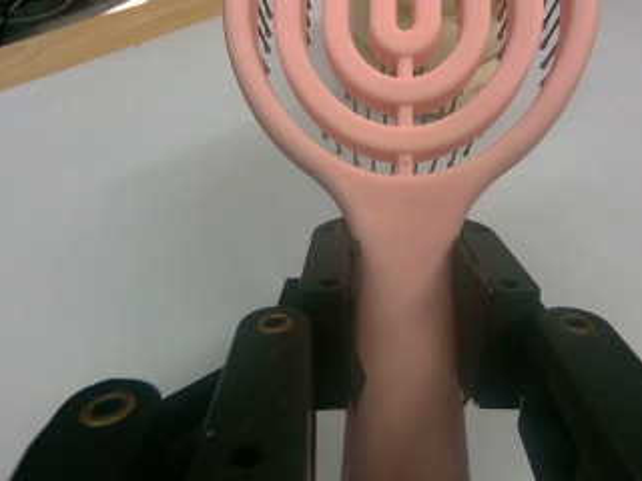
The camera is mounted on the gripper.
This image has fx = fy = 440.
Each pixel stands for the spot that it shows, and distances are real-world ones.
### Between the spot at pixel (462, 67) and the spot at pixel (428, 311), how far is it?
I get 45 millimetres.

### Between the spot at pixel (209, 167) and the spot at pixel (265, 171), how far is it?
I get 33 millimetres.

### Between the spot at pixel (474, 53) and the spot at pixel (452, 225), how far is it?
I get 32 millimetres.

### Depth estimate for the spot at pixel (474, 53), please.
I'd estimate 78 millimetres.

